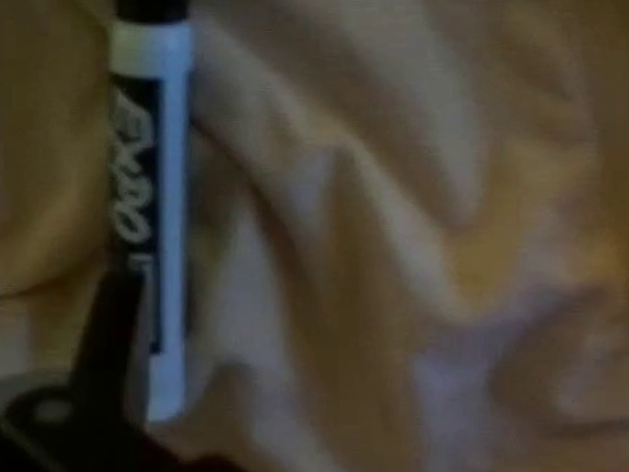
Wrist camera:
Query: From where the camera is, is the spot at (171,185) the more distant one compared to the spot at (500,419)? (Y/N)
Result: N.
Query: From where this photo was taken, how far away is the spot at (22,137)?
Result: Approximately 24.1 cm.
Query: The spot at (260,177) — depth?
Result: Approximately 24.0 cm.
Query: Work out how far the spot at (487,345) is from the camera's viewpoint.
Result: Approximately 25.5 cm.
